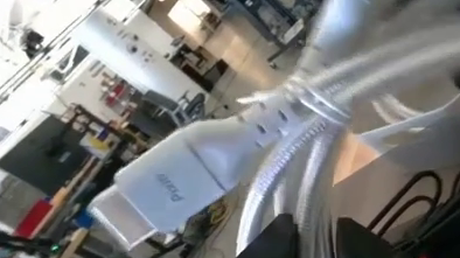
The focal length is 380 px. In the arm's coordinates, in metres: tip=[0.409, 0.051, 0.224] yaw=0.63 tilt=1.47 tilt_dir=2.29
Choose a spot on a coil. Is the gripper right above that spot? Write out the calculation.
Coil: pixel (306, 206)
Where the gripper would land: (316, 232)
Error right in the image: about 0.004 m
Error up in the image: about 0.000 m
Image right, in the arm's axes = (cos(yaw), sin(yaw)) = (cos(0.63), sin(0.63)) = (0.808, 0.589)
Image up, in the arm's axes = (-sin(yaw), cos(yaw)) = (-0.589, 0.808)
Move = error right * image right + error up * image up = 0.004 * (0.808, 0.589) + 0.000 * (-0.589, 0.808) = (0.003, 0.002) m
Target = tip + move = (0.409, 0.051) + (0.003, 0.002) = (0.412, 0.053) m
Length of the move = sqrt(0.003^2 + 0.002^2) = 0.004 m
Lined up (within 0.02 m)? 0.004 < 0.02, so yes
